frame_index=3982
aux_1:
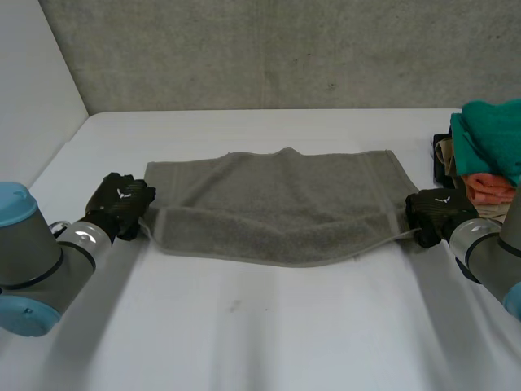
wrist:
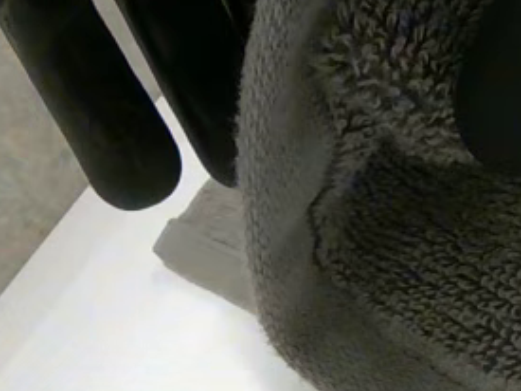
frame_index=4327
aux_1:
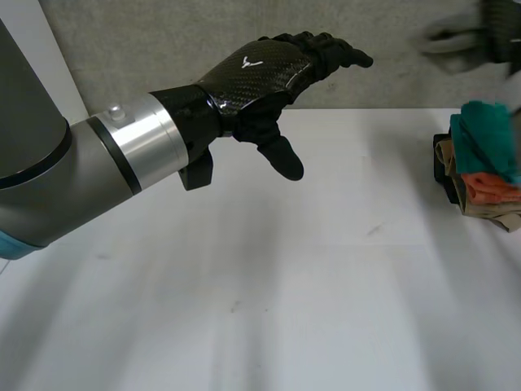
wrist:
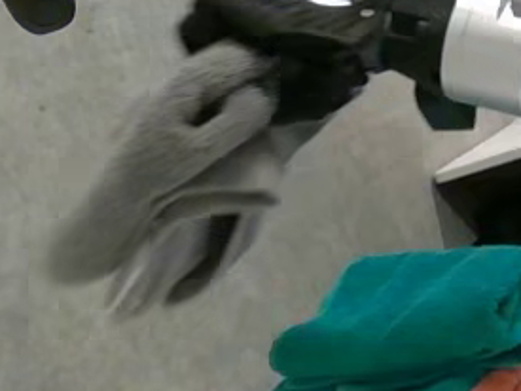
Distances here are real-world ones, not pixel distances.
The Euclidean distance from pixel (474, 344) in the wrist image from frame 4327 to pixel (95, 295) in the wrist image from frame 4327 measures 49.5cm.
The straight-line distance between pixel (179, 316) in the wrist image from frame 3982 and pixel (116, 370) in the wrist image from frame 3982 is 4.1cm.
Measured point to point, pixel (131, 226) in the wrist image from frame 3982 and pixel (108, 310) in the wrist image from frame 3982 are 7.7cm apart.
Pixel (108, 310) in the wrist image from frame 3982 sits 38.3cm from the camera.
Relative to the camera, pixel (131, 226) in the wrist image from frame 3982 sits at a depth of 44.9cm.
